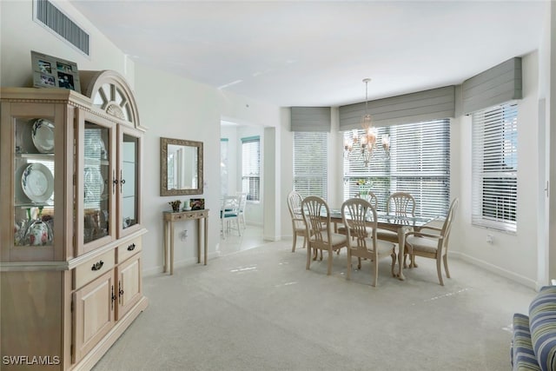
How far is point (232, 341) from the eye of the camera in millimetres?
2197

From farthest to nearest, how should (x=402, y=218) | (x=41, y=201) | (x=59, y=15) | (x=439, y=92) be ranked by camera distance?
(x=439, y=92), (x=402, y=218), (x=59, y=15), (x=41, y=201)

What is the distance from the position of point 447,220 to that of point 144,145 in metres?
4.00

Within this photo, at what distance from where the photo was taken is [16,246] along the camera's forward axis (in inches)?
65.4

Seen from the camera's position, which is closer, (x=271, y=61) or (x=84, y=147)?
(x=84, y=147)

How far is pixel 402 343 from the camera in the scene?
217cm

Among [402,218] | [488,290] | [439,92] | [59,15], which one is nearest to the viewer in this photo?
[59,15]

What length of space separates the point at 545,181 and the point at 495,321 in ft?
5.60

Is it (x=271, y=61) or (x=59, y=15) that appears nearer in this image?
(x=59, y=15)

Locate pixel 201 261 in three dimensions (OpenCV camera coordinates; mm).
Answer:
(-1212, 1205, 4355)

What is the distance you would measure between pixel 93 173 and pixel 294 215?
3.22 metres

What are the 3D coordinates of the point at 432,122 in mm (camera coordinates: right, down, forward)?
(2733, -1109, 4840)

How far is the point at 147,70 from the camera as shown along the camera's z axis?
372cm

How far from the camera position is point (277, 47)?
312 cm

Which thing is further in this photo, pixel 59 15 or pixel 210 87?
pixel 210 87

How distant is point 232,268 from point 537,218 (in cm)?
391

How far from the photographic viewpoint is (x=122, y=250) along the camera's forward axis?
93.4 inches

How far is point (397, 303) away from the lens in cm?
287

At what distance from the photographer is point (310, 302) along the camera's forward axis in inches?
114

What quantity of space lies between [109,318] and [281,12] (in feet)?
9.64

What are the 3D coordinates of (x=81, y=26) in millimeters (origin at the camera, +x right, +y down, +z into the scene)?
(-1811, -1463, 2514)

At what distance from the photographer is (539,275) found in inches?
127

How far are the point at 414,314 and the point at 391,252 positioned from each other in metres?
0.99
